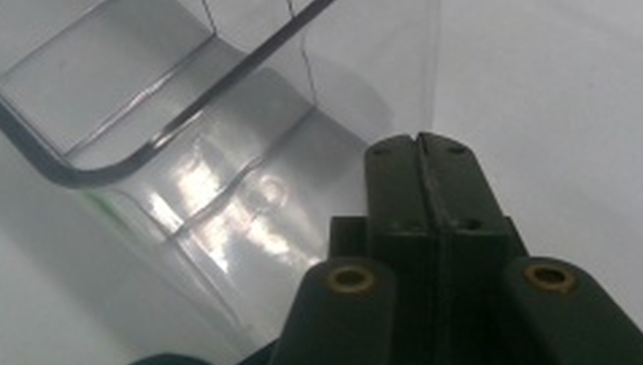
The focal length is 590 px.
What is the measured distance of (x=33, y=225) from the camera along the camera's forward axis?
6.32 inches

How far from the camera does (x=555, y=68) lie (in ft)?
0.539

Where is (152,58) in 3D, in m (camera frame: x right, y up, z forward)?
(-0.053, 0.040, 0.188)

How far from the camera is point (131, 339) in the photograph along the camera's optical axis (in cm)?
14.3

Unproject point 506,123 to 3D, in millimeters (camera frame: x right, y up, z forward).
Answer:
(51, 16, 158)

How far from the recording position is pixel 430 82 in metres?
0.167

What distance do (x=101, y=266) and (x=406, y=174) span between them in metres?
0.093

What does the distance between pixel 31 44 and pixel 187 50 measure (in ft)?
0.174

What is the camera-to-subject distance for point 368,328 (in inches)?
2.49

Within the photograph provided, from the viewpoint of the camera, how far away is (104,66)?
0.188 meters

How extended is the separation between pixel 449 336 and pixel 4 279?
12.3 centimetres

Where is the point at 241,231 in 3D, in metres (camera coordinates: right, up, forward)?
(-0.019, -0.012, 0.146)

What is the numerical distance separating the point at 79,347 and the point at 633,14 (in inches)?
7.02

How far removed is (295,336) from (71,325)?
10.2cm

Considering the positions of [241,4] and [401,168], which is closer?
[401,168]

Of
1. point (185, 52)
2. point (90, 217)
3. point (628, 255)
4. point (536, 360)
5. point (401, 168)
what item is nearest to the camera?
point (536, 360)

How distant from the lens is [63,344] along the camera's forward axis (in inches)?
5.68

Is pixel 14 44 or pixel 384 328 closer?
pixel 384 328

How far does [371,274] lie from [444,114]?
0.323ft

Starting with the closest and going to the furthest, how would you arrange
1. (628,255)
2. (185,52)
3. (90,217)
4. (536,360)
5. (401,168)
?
(536,360) → (401,168) → (628,255) → (90,217) → (185,52)

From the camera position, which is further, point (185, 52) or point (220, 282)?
point (185, 52)

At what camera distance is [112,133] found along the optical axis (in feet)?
0.576

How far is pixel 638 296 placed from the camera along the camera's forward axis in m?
0.132
